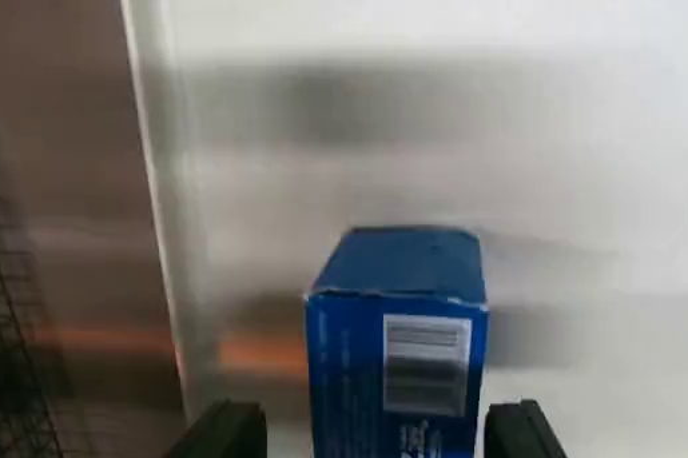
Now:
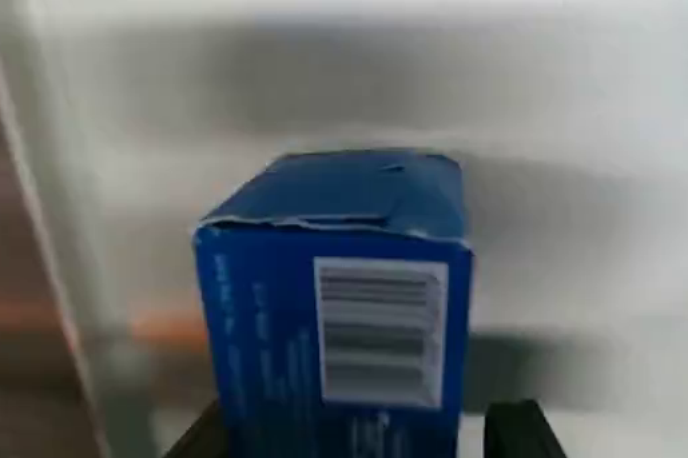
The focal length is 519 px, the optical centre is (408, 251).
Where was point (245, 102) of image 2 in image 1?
[326, 190]
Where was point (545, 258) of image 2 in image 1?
[544, 305]
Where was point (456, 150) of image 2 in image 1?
[477, 227]
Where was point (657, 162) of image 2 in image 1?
[625, 238]
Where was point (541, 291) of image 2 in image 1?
[541, 330]
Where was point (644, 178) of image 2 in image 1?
[615, 249]
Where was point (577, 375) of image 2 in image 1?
[569, 394]
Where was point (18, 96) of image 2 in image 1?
[160, 182]
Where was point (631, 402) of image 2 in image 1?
[610, 416]
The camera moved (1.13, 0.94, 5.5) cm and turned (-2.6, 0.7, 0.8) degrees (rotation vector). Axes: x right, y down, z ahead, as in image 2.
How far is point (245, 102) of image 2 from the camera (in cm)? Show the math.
In image 1: (326, 190)
Lens distortion: small
With the camera's turn undone = (326, 190) rotated by (2.6, -0.7, -0.8) degrees = (318, 167)
Disparity in x = 318 − 245 = 73 px
Pixels from centre = 318 − 408 = -90 px
Depth = (focal length × move right − pixels from centre × move ahead) ÷ disparity = (519 × 1.13 − (-90) × 5.5) ÷ 73 = (586.47 − (-495)) ÷ 73 = 1081.47 ÷ 73 = 14.8 cm
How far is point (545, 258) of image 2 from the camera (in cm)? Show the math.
In image 1: (544, 305)
Lens distortion: small
With the camera's turn undone = (544, 305) rotated by (2.6, -0.7, -0.8) degrees = (537, 279)
Disparity in y = 279 − 258 = 21 px
Pixels from centre = 279 − 251 = 28 px
Depth = (focal length × move down − pixels from centre × move ahead) ÷ disparity = (519 × 0.94 − 28 × 5.5) ÷ 21 = (487.86 − 154) ÷ 21 = 333.86 ÷ 21 = 15.9 cm
